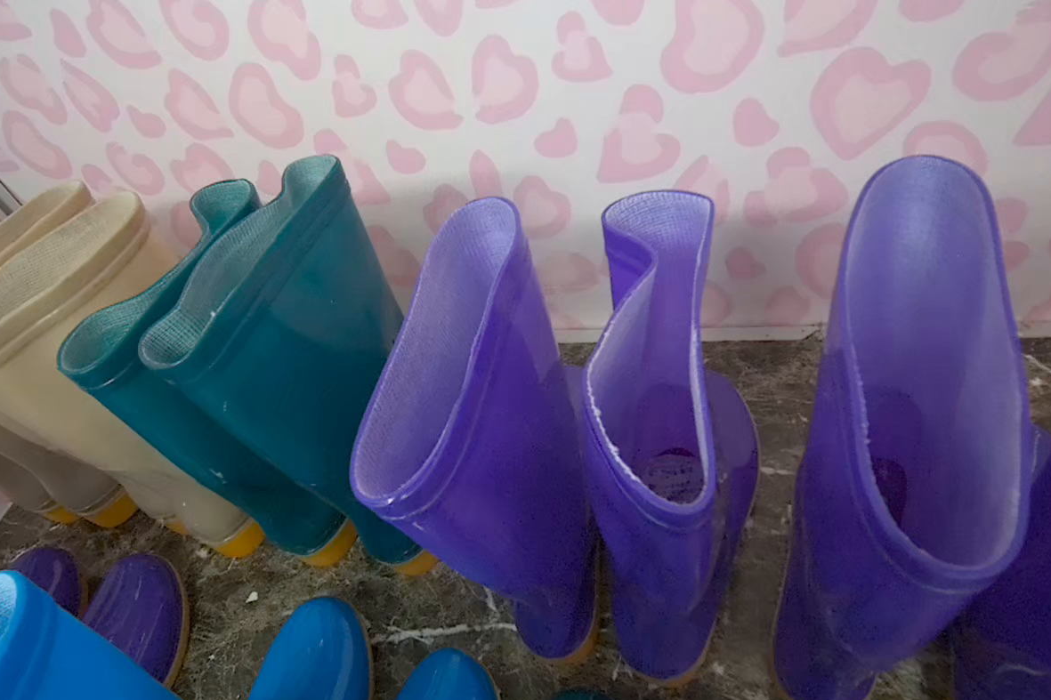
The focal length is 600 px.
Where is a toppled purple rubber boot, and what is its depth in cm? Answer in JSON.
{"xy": [140, 611], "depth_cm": 50.1}
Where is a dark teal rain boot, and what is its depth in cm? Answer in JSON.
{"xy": [270, 344], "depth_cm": 32.4}
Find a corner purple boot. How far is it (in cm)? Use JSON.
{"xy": [465, 459], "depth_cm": 22.9}
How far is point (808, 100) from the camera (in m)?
0.442
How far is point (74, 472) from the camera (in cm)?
56.2
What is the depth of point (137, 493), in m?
0.527
